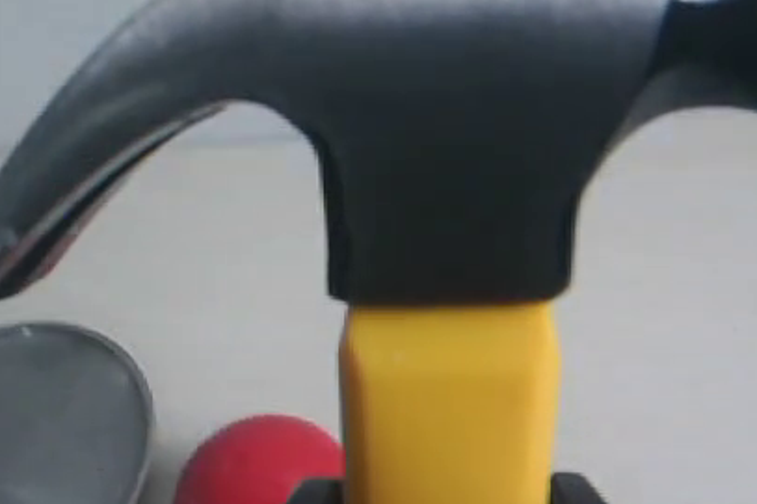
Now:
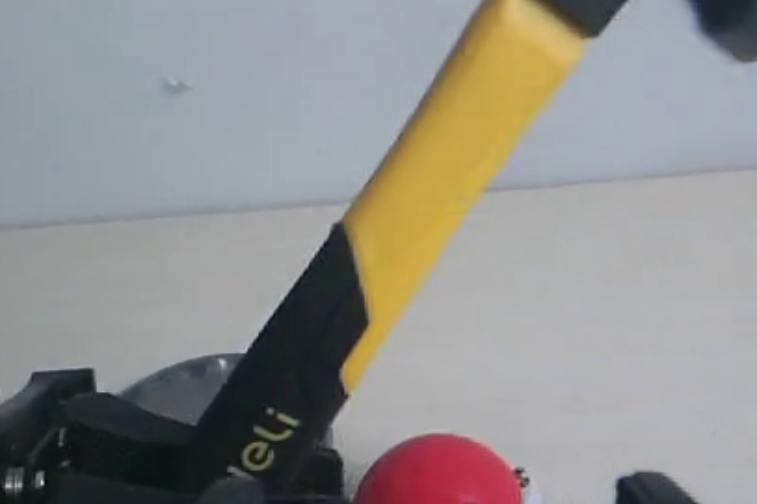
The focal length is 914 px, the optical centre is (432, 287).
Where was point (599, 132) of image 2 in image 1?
hidden
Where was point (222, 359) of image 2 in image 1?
[26, 329]
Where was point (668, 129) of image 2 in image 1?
hidden
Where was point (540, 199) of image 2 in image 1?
hidden
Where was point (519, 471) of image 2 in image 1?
hidden
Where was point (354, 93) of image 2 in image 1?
hidden
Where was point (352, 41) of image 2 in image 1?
out of view
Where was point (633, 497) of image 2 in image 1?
on the gripper
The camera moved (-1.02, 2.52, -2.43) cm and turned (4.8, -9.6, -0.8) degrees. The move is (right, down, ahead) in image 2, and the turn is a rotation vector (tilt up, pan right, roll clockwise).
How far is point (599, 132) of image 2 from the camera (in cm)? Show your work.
In image 1: hidden, so can't triangulate
Depth by eye: about 66.4 cm
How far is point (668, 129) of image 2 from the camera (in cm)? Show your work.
In image 1: hidden, so can't triangulate
Depth by eye: about 65.0 cm
